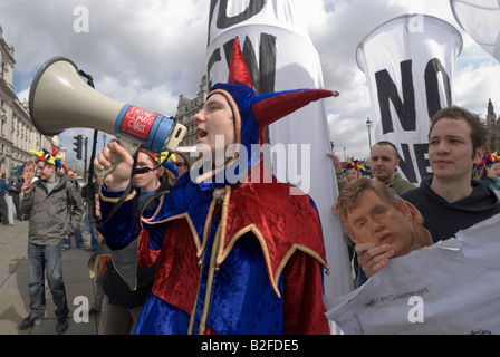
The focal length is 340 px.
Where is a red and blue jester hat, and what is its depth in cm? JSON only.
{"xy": [255, 112], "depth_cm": 111.0}
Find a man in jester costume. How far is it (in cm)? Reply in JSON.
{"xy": [227, 228], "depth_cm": 102.6}
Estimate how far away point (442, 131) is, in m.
1.024
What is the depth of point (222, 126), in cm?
107.6
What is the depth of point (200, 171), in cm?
116.2
